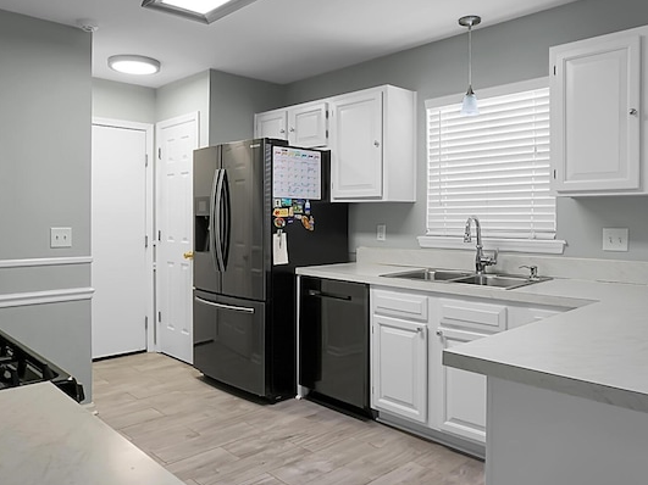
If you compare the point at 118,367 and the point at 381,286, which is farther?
the point at 118,367

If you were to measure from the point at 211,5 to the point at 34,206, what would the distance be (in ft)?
5.21

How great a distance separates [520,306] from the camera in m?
2.55

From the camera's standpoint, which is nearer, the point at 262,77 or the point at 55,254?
the point at 55,254

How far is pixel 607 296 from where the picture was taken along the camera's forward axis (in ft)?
7.67

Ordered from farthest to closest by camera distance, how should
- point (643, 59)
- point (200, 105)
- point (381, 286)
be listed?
1. point (200, 105)
2. point (381, 286)
3. point (643, 59)

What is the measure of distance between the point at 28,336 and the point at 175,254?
5.69 ft

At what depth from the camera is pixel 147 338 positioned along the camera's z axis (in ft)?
16.4

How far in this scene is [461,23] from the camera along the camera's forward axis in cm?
324

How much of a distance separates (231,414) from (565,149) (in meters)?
2.48

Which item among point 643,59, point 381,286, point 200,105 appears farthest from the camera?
point 200,105

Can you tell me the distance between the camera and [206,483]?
2540 mm

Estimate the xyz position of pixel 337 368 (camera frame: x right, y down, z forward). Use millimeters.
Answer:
(86, 803, 3447)

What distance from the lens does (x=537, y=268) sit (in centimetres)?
311

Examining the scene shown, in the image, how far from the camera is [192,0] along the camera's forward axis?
291 centimetres

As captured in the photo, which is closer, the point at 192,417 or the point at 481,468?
the point at 481,468

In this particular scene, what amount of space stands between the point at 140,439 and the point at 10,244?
4.48 feet

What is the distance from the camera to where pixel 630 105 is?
2446 mm

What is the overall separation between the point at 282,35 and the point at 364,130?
0.83 metres

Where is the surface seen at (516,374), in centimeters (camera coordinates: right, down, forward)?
(45, 31, 125)

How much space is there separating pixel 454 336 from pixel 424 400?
419mm

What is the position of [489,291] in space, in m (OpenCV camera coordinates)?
(0.81, 0.24, 2.64)

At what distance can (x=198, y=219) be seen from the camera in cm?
411
